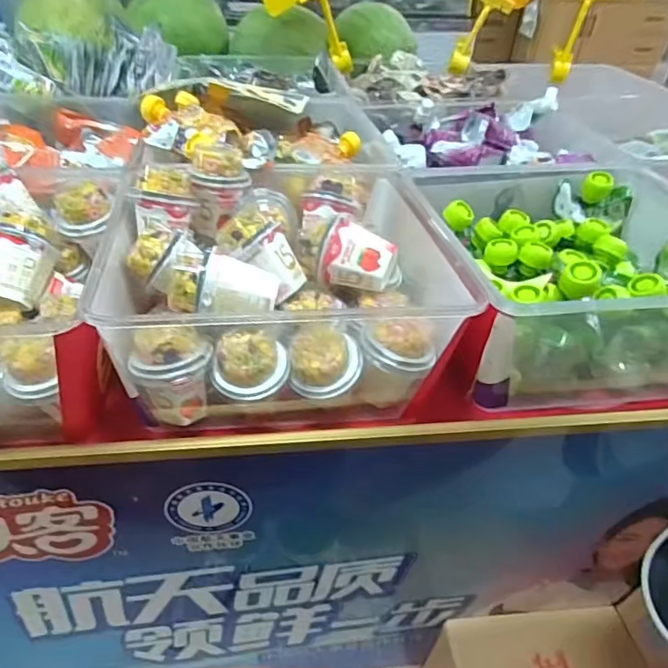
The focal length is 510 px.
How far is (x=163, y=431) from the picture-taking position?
433mm

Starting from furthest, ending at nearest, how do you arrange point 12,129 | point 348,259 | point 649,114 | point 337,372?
point 649,114
point 12,129
point 348,259
point 337,372

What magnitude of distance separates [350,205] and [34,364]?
339mm

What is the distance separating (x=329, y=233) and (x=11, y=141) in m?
0.515

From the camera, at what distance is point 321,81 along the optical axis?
3.450 ft

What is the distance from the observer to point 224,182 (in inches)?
21.19

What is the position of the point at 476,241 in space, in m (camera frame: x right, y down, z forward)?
(0.159, -0.100, 0.613)

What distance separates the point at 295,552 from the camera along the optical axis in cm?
95.8

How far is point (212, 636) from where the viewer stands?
2.099 ft

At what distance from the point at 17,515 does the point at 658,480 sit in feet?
2.445

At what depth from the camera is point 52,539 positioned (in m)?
0.459

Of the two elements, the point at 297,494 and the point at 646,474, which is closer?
the point at 646,474

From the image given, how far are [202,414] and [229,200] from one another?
231 mm

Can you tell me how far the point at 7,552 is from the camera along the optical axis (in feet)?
1.528

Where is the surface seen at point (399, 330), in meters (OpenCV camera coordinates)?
(0.052, 0.001, 0.433)

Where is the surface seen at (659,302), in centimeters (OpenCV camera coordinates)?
(23.7, -1.9, 39.7)

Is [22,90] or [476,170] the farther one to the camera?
[22,90]

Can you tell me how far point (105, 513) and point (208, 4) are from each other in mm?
1142

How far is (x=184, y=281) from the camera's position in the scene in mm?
408

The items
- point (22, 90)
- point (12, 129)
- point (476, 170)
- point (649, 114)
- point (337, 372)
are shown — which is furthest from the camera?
point (649, 114)

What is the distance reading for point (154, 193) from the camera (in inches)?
19.35

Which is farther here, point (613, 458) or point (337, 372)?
point (613, 458)

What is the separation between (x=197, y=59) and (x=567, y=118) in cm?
80.5
